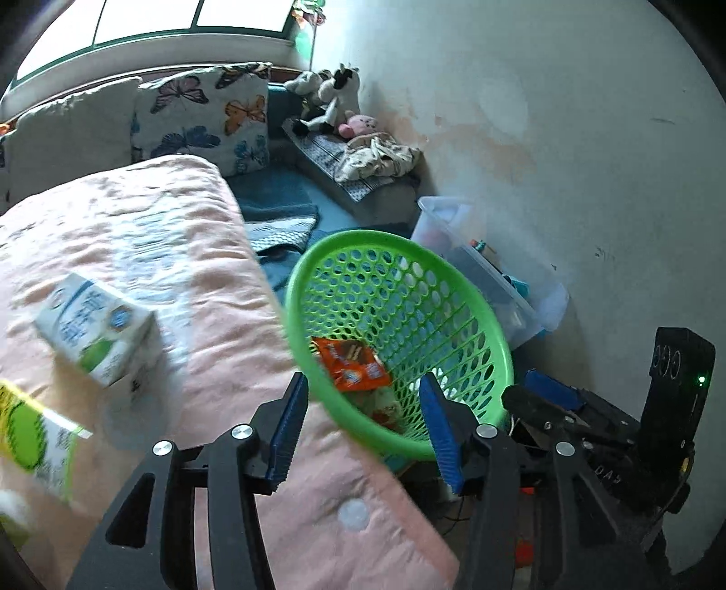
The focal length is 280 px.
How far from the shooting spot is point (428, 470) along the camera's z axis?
1.449 ft

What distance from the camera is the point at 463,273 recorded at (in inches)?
24.12

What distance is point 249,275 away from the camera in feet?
0.820

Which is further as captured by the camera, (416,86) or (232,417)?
(416,86)

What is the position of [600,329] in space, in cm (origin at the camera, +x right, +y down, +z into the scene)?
(71.6, 6.1, 61.1)

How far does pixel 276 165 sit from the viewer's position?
1.083 metres

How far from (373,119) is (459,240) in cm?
73.9

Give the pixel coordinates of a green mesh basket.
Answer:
[363,235]

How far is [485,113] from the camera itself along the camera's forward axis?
2.210ft

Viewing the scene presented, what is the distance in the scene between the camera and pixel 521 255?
0.765 metres

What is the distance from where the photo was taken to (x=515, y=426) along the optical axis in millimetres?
642

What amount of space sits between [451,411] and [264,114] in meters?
1.258

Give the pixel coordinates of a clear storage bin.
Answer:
(499, 281)

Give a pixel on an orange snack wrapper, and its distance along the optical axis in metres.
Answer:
[352,363], 0.402 metres

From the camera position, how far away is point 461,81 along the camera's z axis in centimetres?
67.4

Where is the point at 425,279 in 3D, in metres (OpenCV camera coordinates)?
(0.089, -0.041, 0.385)

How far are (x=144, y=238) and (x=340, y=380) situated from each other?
1.010ft

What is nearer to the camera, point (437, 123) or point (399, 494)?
point (399, 494)

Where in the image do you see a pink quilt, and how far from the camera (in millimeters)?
(182, 253), 238 millimeters

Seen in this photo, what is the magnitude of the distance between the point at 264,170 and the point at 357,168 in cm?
45.9

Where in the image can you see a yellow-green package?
(32,440)

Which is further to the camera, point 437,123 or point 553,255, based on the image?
point 437,123
